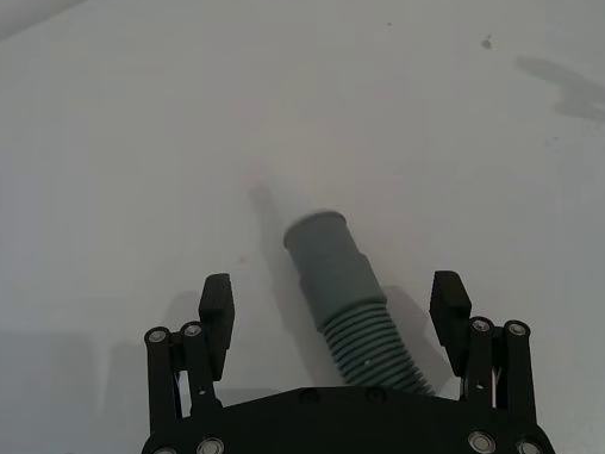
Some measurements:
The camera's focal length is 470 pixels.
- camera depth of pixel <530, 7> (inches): 11.2
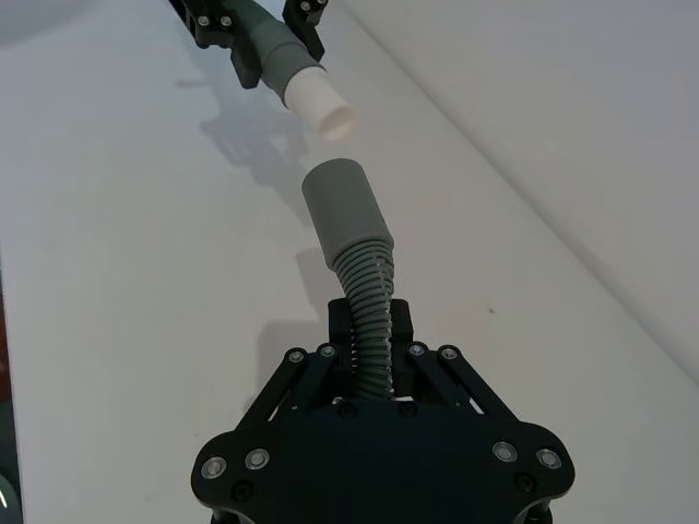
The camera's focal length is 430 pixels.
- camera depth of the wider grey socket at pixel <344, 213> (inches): 6.8
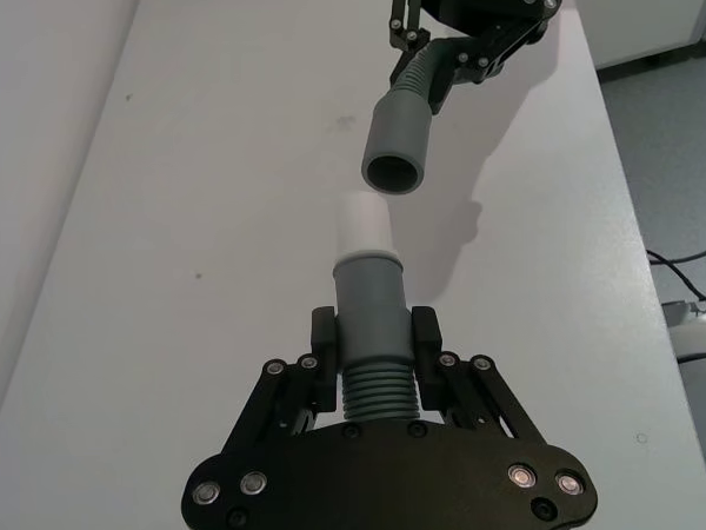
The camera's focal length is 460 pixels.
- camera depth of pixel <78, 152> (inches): 21.4
